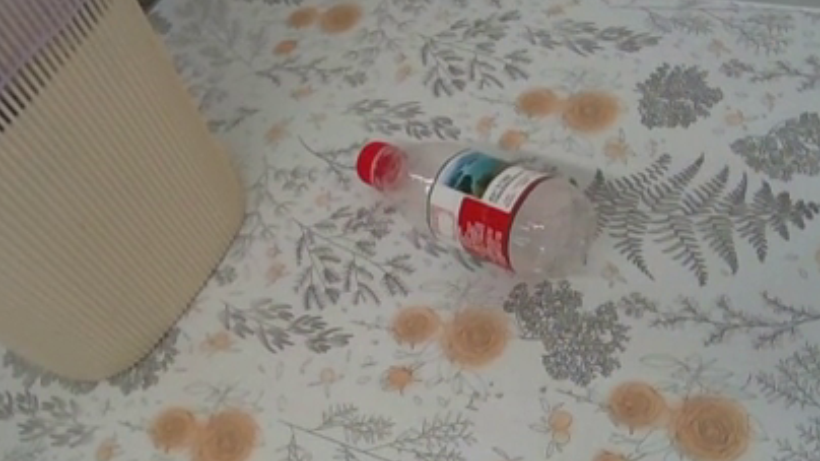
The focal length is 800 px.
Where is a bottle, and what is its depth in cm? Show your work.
Location: (520, 218)
Edges: (460, 244), (490, 155)
Span in pixels = sqrt((490 - 460)^2 + (244 - 155)^2) = 94 px
Physical span: about 5.7 cm
Depth = focal length * physical span / span in pixels = 800 * 5.7 / 94 = 48.5 cm
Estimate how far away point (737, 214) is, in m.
0.493
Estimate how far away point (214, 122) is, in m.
0.684
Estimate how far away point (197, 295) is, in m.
0.583
